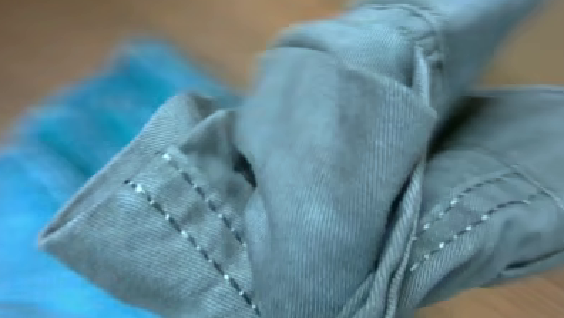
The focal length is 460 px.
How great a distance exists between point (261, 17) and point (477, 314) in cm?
30.6

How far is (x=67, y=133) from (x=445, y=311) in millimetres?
309

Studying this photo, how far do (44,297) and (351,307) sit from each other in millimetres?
286

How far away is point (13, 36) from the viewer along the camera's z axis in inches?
14.79

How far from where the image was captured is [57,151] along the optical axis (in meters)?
0.34

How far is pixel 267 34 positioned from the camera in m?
0.41

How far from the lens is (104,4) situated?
1.308 feet

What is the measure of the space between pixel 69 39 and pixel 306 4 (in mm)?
200

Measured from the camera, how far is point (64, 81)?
0.36 m

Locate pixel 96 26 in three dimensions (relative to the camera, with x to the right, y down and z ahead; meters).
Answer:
(-0.151, -0.108, 0.389)

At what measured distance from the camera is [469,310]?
0.34 m

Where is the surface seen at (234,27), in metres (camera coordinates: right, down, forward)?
(-0.041, -0.114, 0.410)

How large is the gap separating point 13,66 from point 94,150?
0.10 m

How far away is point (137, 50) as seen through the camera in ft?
1.26

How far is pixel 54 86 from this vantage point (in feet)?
1.19

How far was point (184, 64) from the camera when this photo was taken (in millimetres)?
387

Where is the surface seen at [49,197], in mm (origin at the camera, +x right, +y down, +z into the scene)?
(-159, 27, 326)
